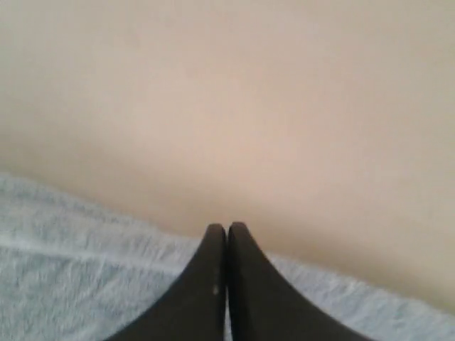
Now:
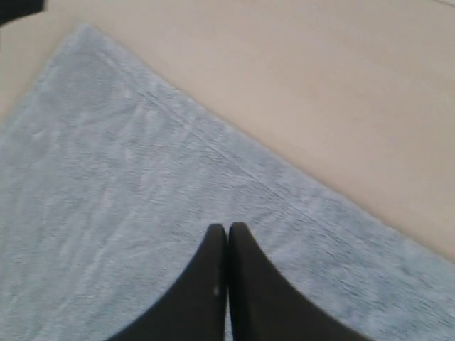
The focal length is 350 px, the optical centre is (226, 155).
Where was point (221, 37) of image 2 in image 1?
out of view
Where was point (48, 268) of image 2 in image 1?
out of view
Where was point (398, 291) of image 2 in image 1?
hidden
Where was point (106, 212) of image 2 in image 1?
out of view
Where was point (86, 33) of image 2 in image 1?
out of view
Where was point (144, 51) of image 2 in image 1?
out of view
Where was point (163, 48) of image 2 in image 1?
out of view
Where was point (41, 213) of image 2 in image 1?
out of view
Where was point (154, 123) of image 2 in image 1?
out of view
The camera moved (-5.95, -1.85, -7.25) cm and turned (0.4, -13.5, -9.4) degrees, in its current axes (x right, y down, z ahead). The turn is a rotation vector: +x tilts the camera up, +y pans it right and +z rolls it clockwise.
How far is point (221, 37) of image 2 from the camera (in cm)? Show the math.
In image 1: out of view, so can't triangulate
Estimated depth ~ 34.0 cm
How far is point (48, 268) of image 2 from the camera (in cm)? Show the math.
In image 1: out of view, so can't triangulate
Estimated depth ~ 31.2 cm
